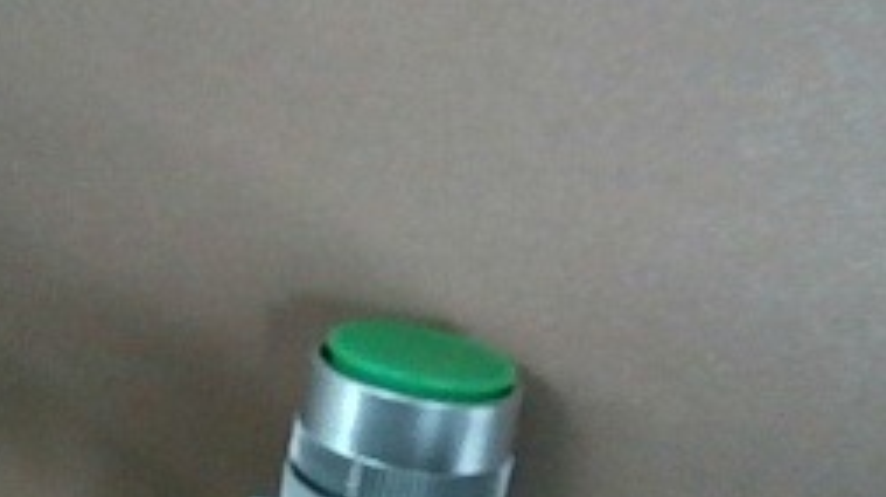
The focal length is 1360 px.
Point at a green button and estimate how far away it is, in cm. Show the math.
Position in the image: (411, 358)
Edges: (328, 341), (516, 383)
Apparent size = √((516 - 328)² + (383 - 341)²) = 193 px
Actual size ≈ 2.3 cm
Distance = focal length · actual size / apparent size = 1360 · 2.3 / 193 = 16.2 cm
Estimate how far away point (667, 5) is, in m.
0.171
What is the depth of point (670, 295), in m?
0.179
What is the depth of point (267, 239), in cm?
17.7
